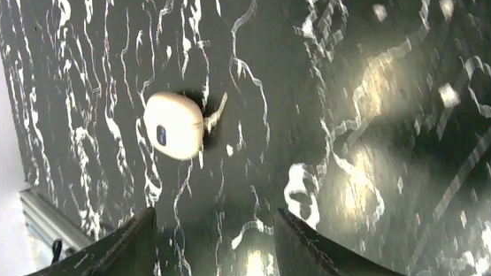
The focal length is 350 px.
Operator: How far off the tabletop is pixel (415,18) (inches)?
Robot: 0.0 inches
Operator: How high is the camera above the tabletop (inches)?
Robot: 7.0 inches
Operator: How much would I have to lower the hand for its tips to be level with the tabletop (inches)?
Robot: 3.3 inches
